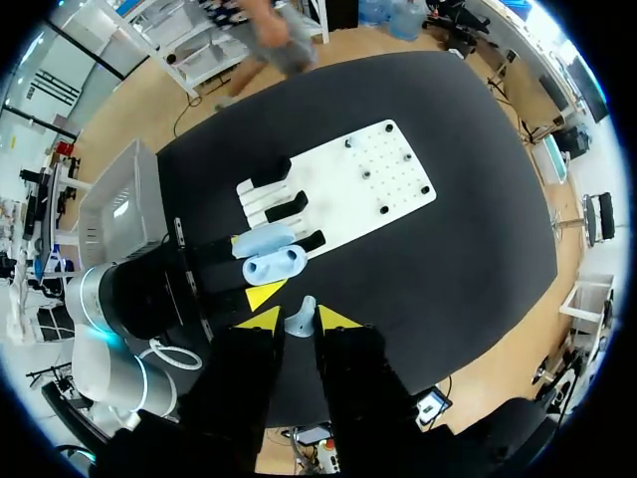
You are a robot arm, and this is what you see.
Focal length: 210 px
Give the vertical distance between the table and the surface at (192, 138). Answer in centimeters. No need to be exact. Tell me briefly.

It's 0cm up.

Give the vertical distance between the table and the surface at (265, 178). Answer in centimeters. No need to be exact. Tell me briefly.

Its height is 3cm.

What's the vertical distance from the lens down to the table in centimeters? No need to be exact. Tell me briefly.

The camera is at 32cm.

